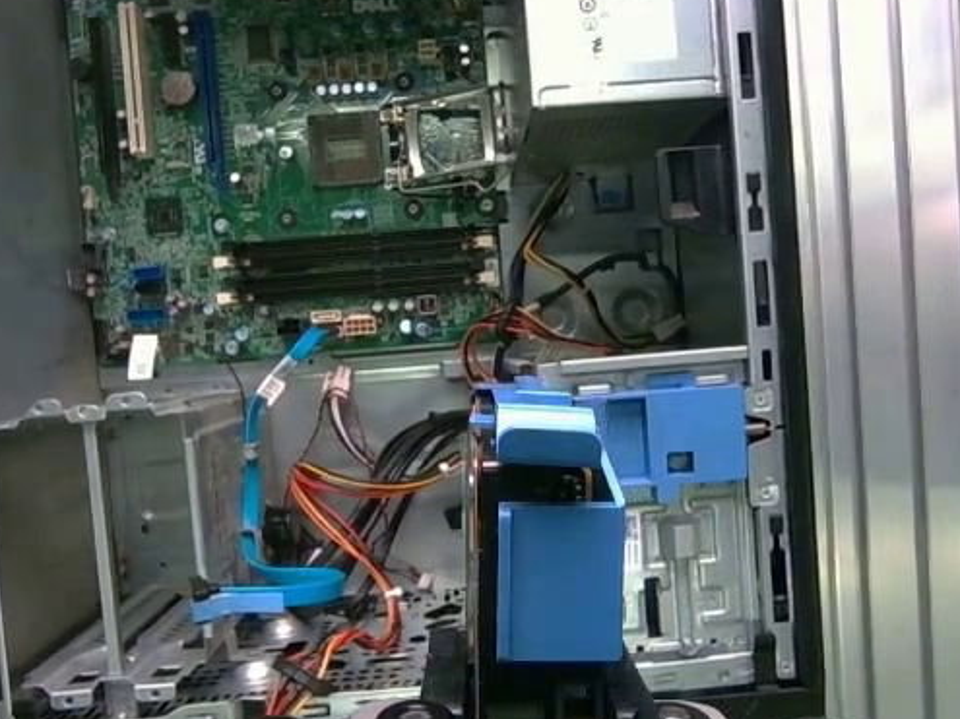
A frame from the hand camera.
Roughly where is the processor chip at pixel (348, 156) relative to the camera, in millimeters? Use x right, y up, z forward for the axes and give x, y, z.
[-79, 125, 449]
